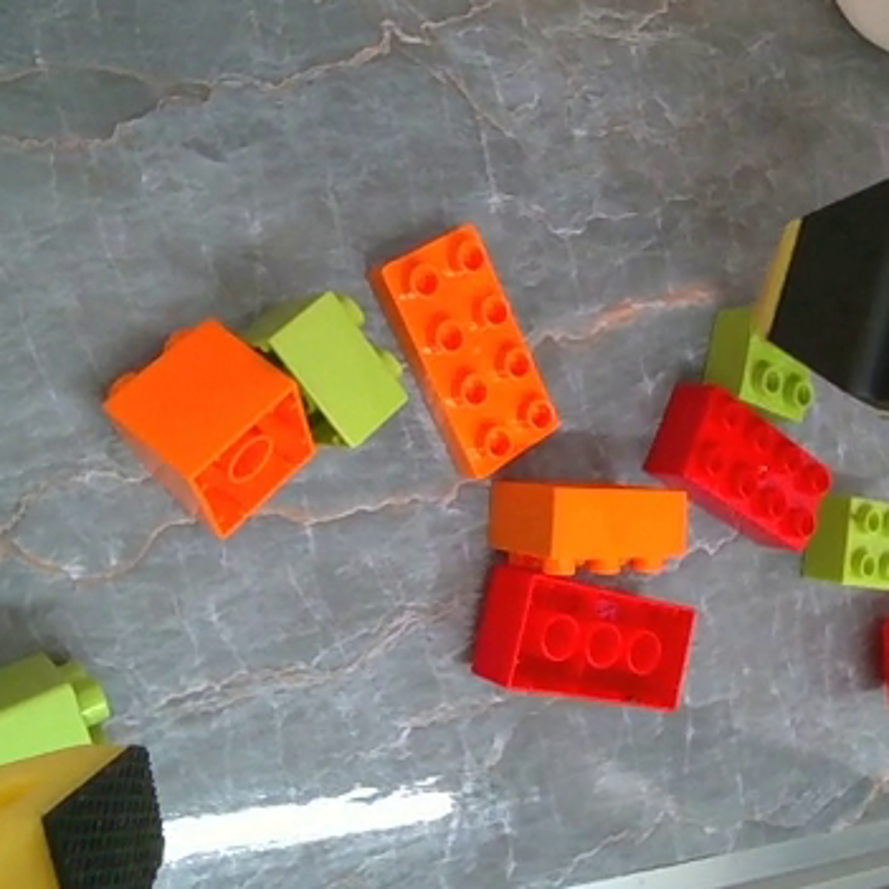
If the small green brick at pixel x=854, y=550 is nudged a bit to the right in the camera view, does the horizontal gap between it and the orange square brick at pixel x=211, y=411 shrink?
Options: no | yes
no
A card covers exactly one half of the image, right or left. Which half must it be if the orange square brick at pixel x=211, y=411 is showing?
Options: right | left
right
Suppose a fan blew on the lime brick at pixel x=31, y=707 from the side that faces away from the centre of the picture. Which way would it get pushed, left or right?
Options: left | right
right
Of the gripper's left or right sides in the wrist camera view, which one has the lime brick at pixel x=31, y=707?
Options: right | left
left
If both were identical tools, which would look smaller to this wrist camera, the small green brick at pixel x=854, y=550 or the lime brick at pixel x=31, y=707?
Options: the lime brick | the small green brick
the small green brick
